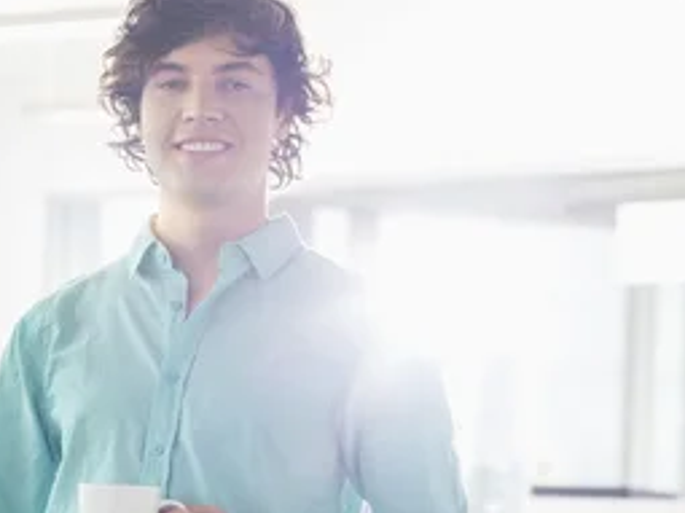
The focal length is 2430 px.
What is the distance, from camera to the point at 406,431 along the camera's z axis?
1.86 meters

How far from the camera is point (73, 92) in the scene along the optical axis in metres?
9.86

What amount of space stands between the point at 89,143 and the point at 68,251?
0.48 meters

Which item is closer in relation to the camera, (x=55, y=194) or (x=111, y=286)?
(x=111, y=286)

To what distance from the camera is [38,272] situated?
32.3 ft

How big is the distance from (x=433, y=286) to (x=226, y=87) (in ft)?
22.9

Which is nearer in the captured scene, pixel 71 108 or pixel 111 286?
pixel 111 286

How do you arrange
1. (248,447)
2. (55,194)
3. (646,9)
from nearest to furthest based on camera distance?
(248,447), (646,9), (55,194)

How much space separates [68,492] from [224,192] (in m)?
0.26

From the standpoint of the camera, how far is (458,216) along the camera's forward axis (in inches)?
347

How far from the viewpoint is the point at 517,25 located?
848 cm

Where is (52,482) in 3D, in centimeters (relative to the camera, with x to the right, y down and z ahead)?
(-24, 19, 199)

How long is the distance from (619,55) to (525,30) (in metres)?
0.37

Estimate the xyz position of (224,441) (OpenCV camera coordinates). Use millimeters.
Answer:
(-91, 142, 1859)

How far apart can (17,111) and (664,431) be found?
3254 millimetres

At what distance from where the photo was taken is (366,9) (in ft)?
28.8

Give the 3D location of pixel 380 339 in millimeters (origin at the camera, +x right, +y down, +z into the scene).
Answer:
(30, 66, 1929)

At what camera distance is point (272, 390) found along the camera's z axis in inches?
73.9

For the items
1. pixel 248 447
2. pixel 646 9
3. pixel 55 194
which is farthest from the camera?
pixel 55 194

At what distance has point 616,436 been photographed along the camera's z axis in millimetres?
8405

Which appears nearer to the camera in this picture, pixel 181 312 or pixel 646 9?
pixel 181 312

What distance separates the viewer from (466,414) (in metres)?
8.78

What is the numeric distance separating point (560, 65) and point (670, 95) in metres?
0.46
